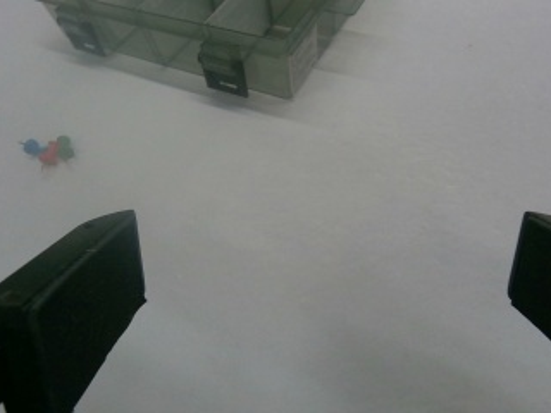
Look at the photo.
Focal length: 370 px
Prompt: what's the real distance the point at (226,295) to the point at (164,116)
I need it in centimeters. Use a full sentence.
Response: The distance separating the point at (226,295) and the point at (164,116) is roughly 12.2 cm.

Prompt: Is the point at (54,284) in excess of 3.9 cm from the lens? Answer yes or no.
Response: yes

Prompt: the point at (310,74) vs the point at (226,295), which is further away
Use a full sentence.
Response: Between the point at (310,74) and the point at (226,295), the more distant from the lens is the point at (310,74).

Prompt: Tell me how far into the scene the point at (123,124) sits, measured from the camera. I need it in centimeters. Use a full sentence.
Response: The picture puts the point at (123,124) at a depth of 22.9 cm.

